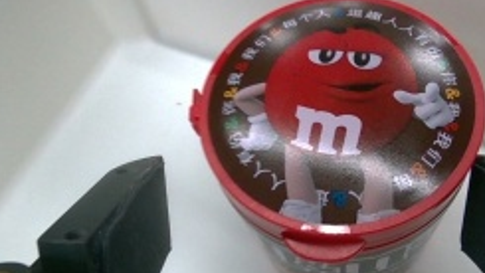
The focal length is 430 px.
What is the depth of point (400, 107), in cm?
9.2
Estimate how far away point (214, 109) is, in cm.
9.9
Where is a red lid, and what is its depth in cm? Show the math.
Position in the image: (337, 109)
Endpoints: (222, 183), (469, 59)
Size in pixels = √((469 - 222)² + (183 - 59)²) = 276 px
Actual size ≈ 6.2 cm
Distance from the camera = focal length · actual size / size in pixels = 430 · 6.2 / 276 = 9.7 cm
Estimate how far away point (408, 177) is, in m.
0.087
